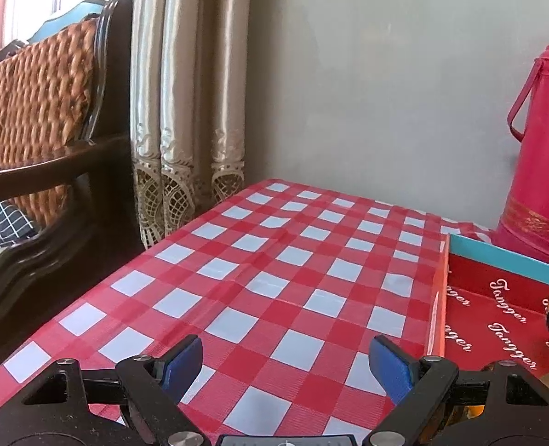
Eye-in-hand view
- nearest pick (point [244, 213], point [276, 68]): point [244, 213]
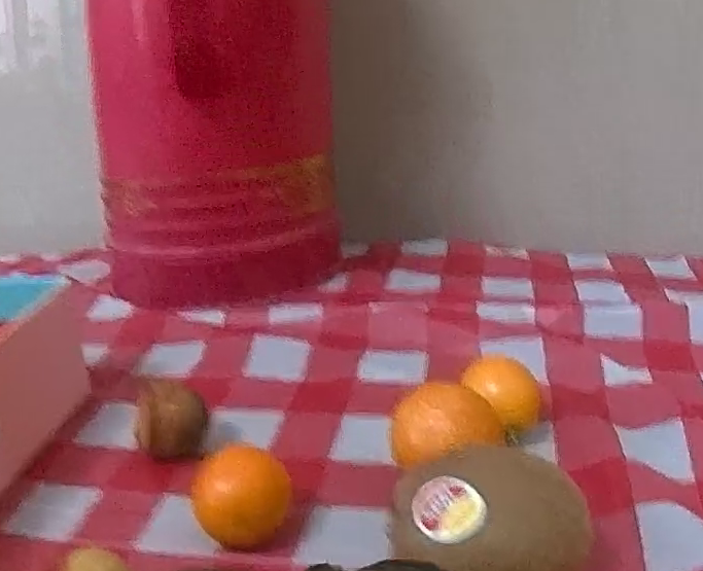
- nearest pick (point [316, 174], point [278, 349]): point [278, 349]
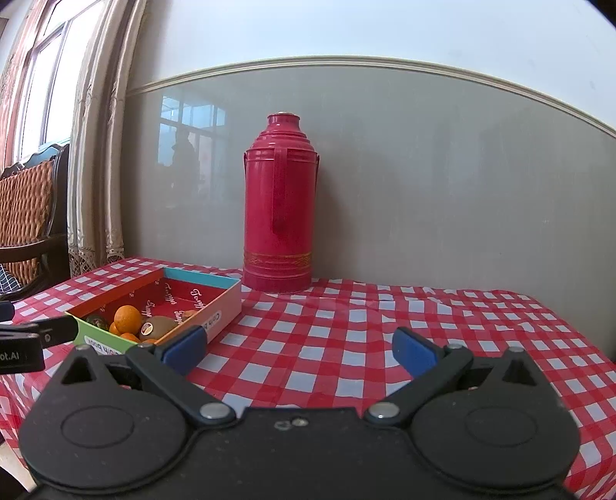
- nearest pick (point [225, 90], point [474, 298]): point [474, 298]
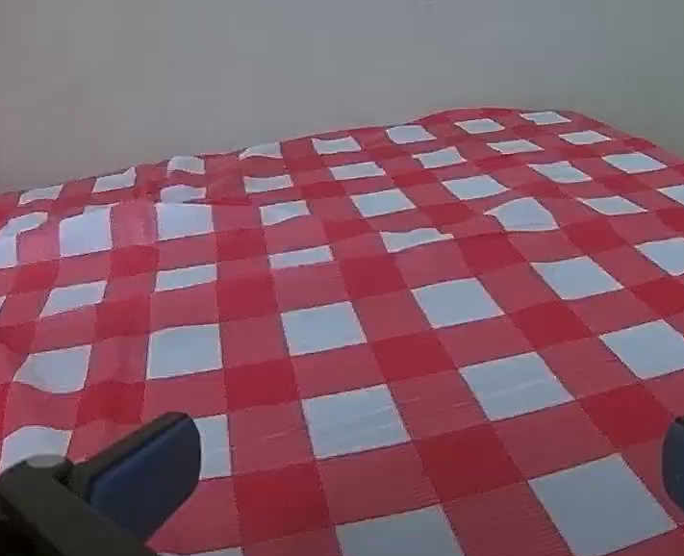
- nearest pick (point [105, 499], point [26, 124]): point [105, 499]
